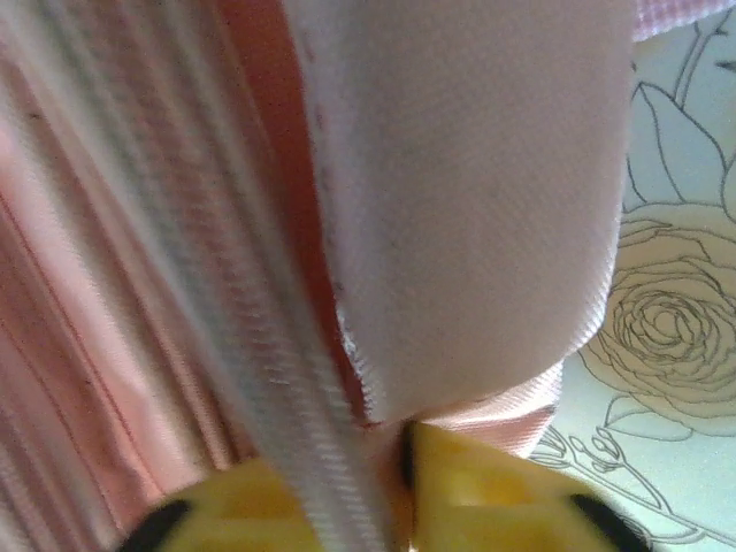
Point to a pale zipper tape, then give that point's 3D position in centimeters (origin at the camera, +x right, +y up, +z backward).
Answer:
(263, 345), at (-1.5, -1.0, -6.4)

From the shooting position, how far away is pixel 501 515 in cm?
5.8

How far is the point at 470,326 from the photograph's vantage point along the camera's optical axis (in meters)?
0.075

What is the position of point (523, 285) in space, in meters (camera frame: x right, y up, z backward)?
(0.026, -0.002, -0.076)

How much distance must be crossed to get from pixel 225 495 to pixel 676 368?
0.260 feet

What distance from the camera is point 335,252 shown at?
68 mm

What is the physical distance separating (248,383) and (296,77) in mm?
44

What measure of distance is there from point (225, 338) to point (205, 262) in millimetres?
11

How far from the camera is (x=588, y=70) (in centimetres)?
6.6

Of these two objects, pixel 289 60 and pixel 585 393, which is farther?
pixel 585 393

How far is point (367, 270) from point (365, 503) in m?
0.037

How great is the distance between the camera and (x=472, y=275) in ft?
0.236

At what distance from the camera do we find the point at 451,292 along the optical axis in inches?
2.84

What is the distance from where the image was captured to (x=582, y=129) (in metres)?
0.070

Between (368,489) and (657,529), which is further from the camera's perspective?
(657,529)

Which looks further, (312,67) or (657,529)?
(657,529)

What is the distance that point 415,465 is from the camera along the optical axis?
0.241 ft

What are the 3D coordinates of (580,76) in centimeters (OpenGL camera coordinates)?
(3.1, 3.0, -6.6)
